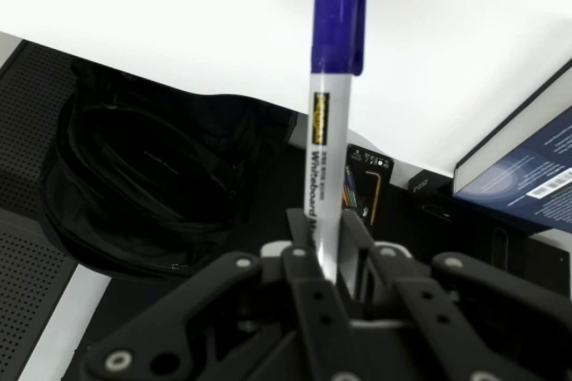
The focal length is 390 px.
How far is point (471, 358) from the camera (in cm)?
7.5
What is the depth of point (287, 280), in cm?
11.1
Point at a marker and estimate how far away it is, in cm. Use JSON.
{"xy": [329, 129], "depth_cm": 14.4}
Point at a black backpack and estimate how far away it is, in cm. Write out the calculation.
Location: (148, 171)
Edges: (46, 155), (249, 202)
Apparent size = sqrt((249 - 46)^2 + (202 - 155)^2) = 208 px
Physical size: about 31.9 cm
Depth = focal length * physical size / apparent size = 390 * 31.9 / 208 = 59.8 cm
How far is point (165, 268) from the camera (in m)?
0.566
